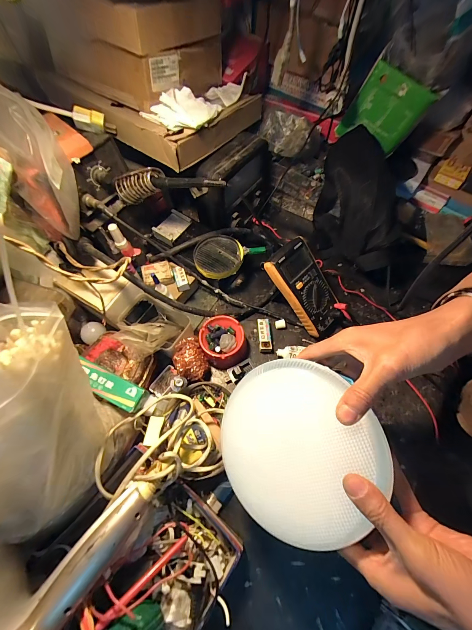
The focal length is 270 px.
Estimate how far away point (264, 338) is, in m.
0.49
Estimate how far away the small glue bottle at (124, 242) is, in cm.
46.0
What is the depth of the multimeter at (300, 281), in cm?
47.6
